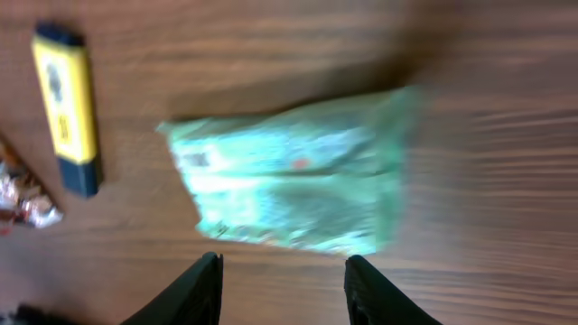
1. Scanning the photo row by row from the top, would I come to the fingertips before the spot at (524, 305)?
Yes
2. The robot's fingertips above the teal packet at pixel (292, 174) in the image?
No
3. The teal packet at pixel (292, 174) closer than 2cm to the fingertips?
No
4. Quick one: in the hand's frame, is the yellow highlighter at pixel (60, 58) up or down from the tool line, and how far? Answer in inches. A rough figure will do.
2in up
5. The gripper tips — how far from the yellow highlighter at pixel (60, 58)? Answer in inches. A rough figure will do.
Roughly 7in
